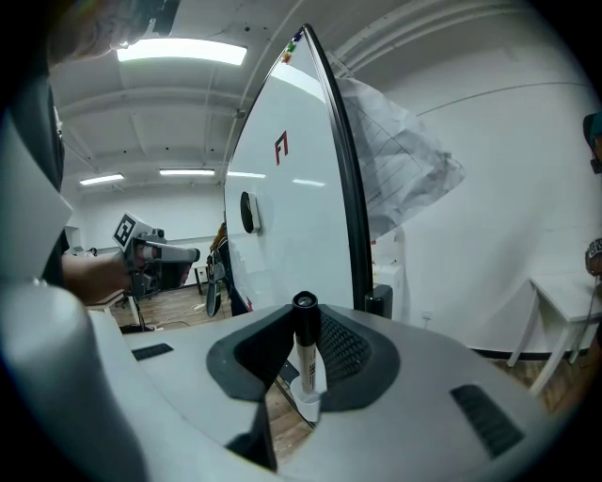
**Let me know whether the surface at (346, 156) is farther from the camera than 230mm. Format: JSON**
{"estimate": false}

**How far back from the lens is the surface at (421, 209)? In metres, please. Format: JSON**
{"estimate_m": 0.123}

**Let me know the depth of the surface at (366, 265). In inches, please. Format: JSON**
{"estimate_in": 5.7}

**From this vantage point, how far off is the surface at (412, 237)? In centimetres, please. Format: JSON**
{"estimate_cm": 105.4}

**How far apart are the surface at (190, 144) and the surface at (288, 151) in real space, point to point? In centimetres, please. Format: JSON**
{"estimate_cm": 404.9}

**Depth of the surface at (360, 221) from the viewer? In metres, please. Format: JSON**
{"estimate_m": 0.143}

